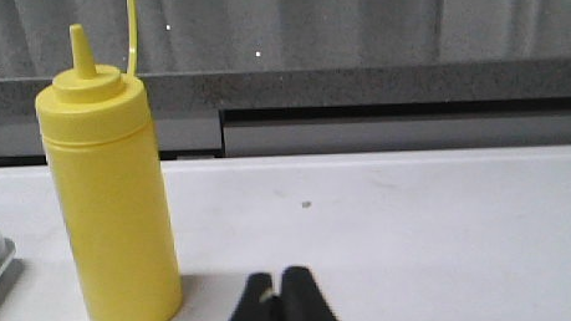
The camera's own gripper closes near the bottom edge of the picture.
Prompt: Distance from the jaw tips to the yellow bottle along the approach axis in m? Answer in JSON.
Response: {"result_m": 0.205}

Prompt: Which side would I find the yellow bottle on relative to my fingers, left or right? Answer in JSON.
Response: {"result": "left"}

